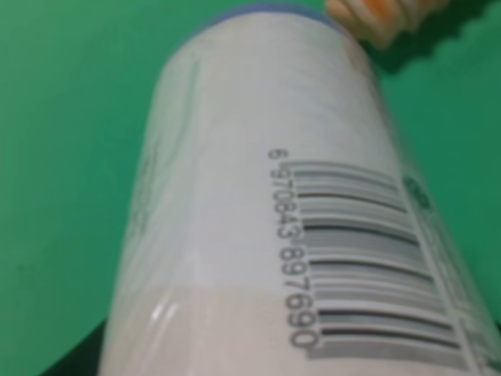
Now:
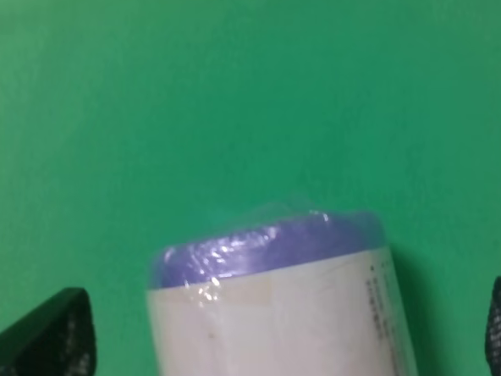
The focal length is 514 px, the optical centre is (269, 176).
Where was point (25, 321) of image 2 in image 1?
on the gripper
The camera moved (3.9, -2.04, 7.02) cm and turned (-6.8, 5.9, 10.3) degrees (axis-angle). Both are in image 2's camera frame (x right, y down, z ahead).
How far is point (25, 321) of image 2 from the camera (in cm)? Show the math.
Same point in image 1: it moves with the camera, so can't triangulate
Depth by eye ≈ 10.1 cm
